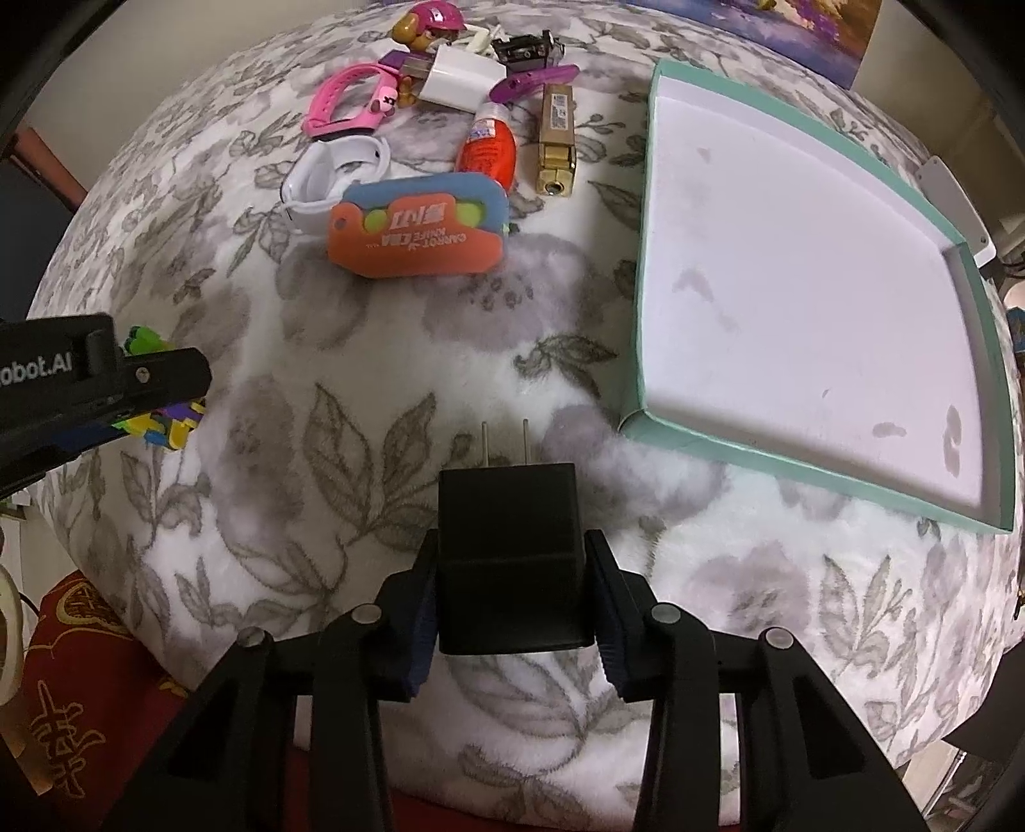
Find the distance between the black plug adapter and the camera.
10.0 centimetres.
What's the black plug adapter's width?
3.9 centimetres.
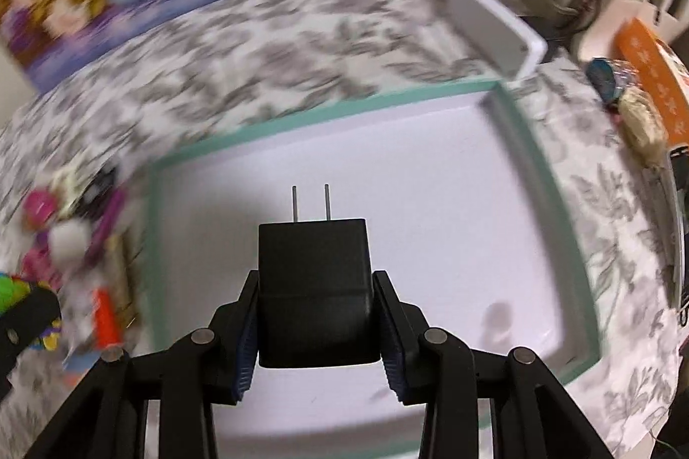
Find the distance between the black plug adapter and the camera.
9.3 centimetres.
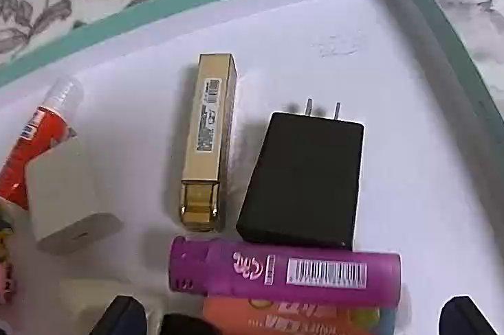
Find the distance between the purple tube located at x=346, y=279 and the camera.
13.5 centimetres.
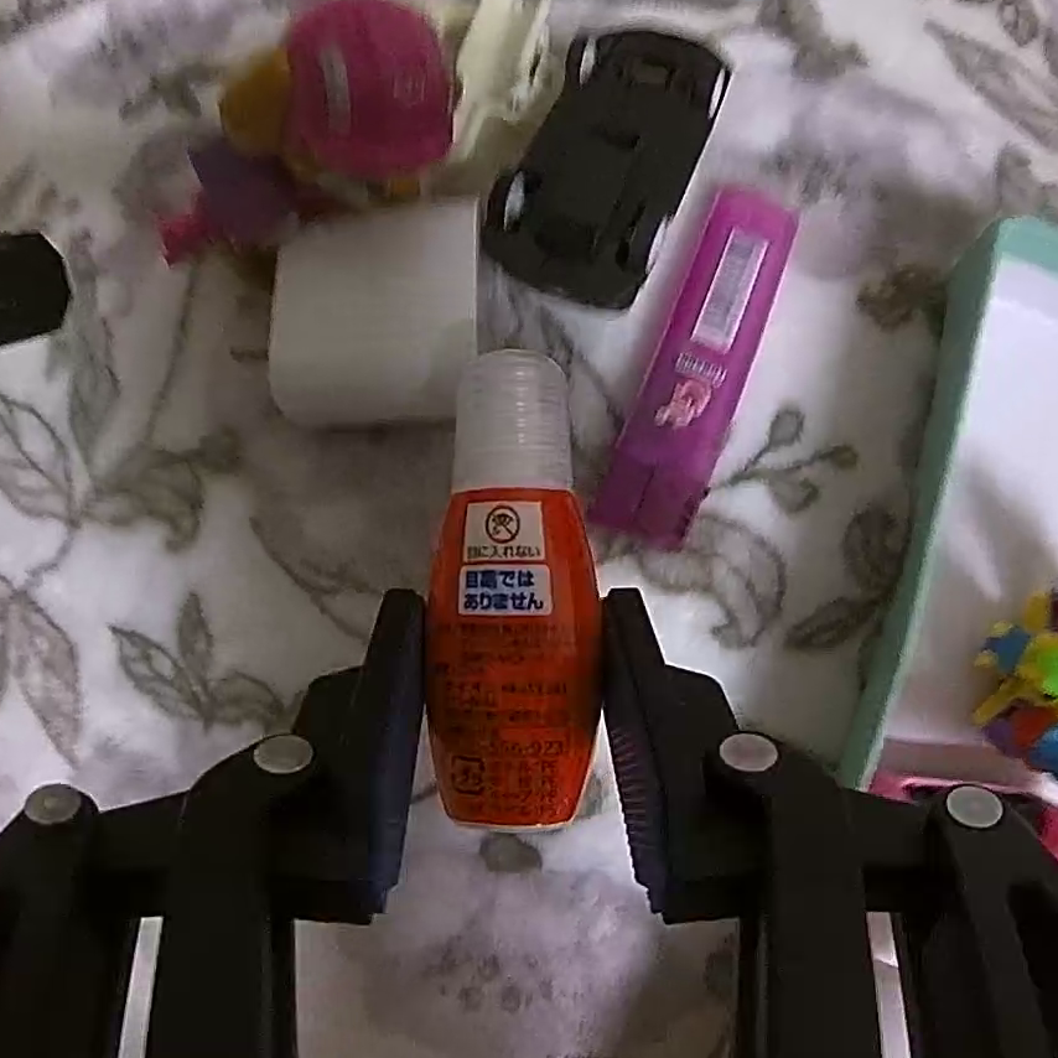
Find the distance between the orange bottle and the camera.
10.6 centimetres.
